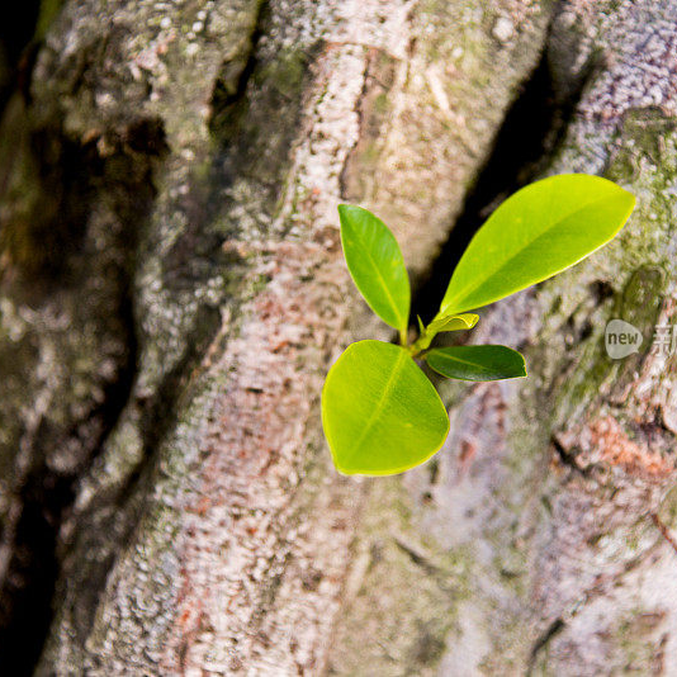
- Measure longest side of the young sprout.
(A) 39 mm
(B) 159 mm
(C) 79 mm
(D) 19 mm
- (C) 79 mm
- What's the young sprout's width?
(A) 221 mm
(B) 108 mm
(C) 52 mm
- (C) 52 mm
